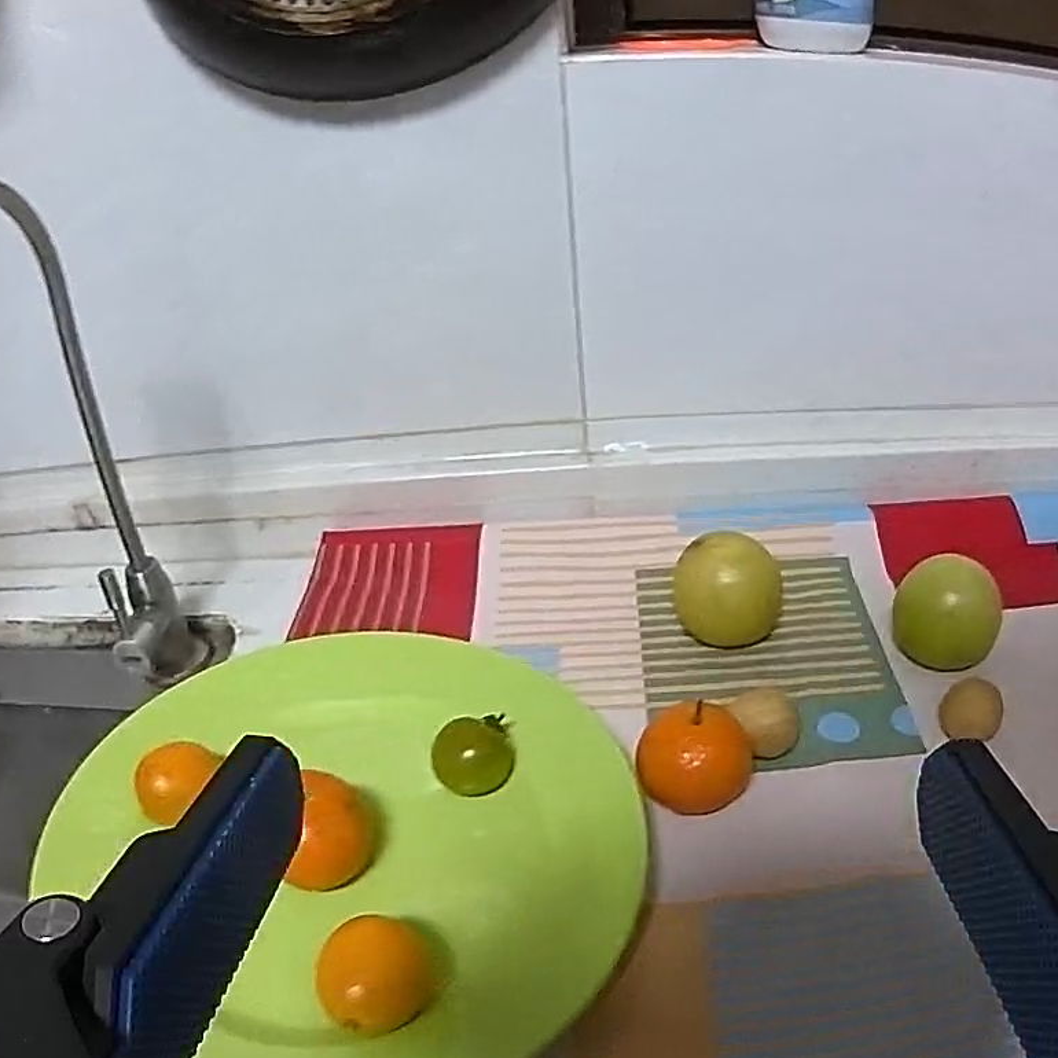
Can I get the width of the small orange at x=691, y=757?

About 4.0 centimetres.

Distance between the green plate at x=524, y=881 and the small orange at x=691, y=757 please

About 6.9 centimetres.

